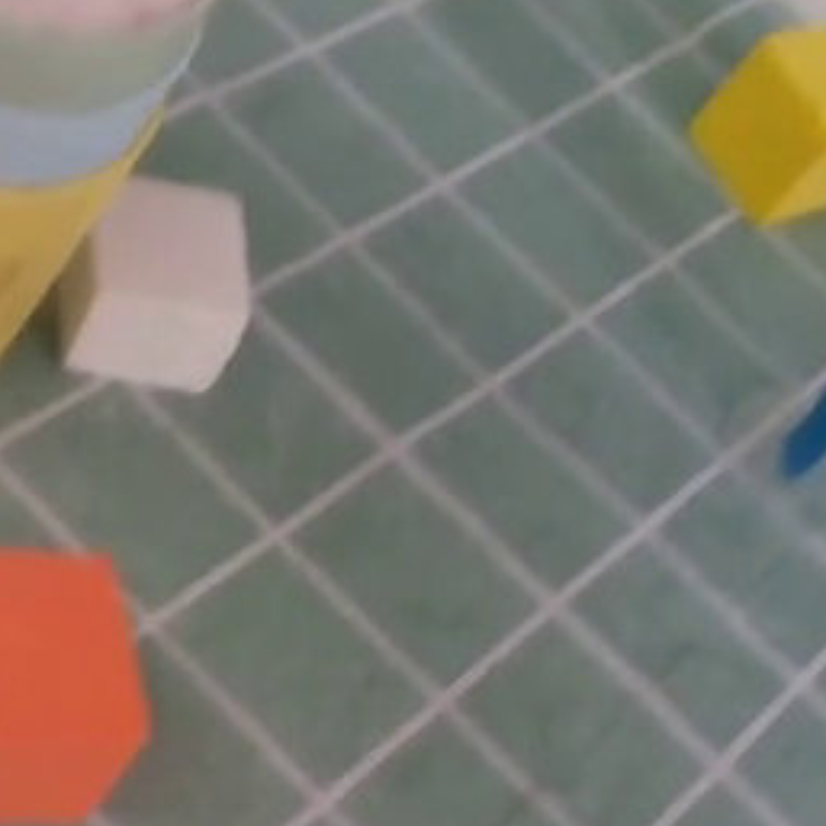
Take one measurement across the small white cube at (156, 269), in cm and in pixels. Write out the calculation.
Real span ≈ 4.1 cm
Edge pixels: (136, 382), (173, 183)
Span in the image = √((173 - 136)² + (382 - 183)²) = 202 px
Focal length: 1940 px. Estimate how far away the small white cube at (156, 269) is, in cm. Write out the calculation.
Distance from the camera = focal length × real span / span in the image = 1940 × 4.1 / 202 = 39.4 cm
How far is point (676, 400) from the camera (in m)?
0.47
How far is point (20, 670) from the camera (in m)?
0.31
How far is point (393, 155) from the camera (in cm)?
47.8
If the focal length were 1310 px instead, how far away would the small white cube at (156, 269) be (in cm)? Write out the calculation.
Distance from the camera = focal length × real span / span in the image = 1310 × 4.1 / 202 = 26.6 cm
